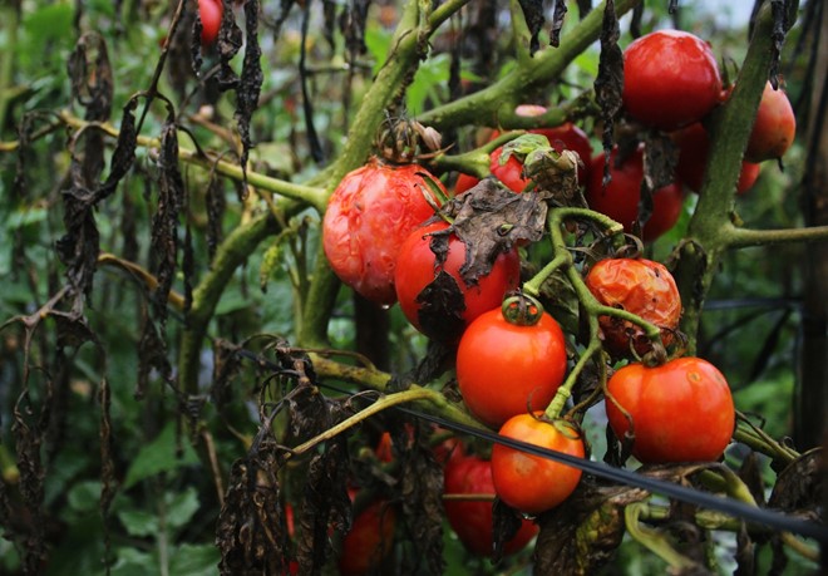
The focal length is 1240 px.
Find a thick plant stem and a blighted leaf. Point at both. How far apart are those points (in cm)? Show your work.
Thick plant stem: pixel (721, 180), depth ~ 70.5 cm
Blighted leaf: pixel (492, 224), depth ~ 59.9 cm
Gap in the image plane ~ 14.1 cm
Depth gap = 70.5 - 59.9 = 10.6 cm
Distance = sqrt(gap in the image plane**2 + depth gap**2) = sqrt(14.1**2 + 10.6**2) = 17.6 cm
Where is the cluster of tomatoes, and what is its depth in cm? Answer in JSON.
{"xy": [530, 336], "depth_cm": 57.2}
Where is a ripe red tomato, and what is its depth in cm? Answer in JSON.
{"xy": [374, 225], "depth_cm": 66.3}
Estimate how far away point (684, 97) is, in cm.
70.1
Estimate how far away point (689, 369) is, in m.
0.558
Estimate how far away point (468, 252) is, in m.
0.594
